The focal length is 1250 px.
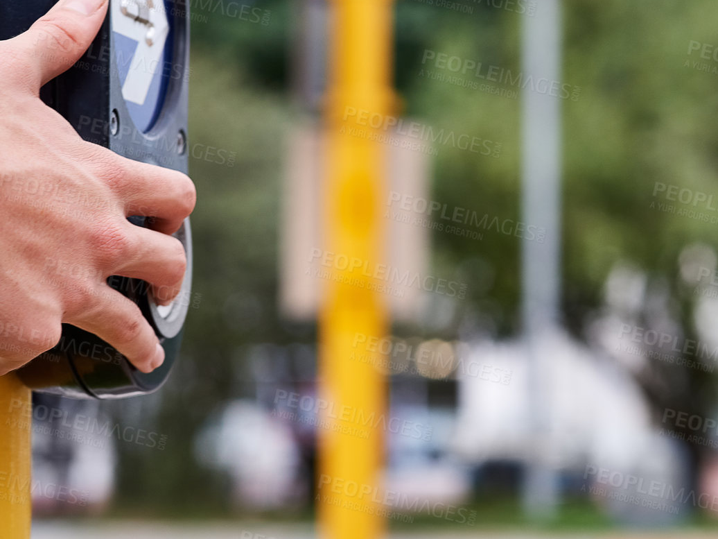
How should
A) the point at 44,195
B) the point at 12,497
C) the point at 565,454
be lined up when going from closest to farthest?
1. the point at 44,195
2. the point at 12,497
3. the point at 565,454

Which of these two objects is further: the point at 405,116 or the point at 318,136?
the point at 405,116

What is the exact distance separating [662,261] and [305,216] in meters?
13.7

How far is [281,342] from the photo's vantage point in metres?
16.9

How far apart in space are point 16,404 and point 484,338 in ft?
61.9

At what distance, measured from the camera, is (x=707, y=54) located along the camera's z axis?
16602 millimetres

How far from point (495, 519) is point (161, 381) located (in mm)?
16859

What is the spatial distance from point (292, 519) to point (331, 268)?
13160 millimetres

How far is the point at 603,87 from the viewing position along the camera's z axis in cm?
1774

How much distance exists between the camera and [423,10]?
19.9 meters

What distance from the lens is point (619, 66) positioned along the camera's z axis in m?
17.5

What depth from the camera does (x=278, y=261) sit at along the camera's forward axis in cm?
1616

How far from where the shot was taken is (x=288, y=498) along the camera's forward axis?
19519 millimetres

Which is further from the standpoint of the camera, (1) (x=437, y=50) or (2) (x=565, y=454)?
(2) (x=565, y=454)

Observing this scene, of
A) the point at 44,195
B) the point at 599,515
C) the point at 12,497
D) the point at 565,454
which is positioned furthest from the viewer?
the point at 565,454

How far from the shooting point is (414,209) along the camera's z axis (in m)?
4.35

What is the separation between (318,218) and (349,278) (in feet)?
0.78

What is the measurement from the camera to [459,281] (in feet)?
59.6

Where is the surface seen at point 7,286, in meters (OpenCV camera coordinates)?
(-0.24, 0.01, 0.86)

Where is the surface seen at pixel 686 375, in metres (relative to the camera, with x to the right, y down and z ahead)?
(4.96, 1.61, 18.77)

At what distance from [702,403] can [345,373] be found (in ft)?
51.9

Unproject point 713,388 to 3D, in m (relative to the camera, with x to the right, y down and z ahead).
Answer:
(5.41, 1.82, 18.90)
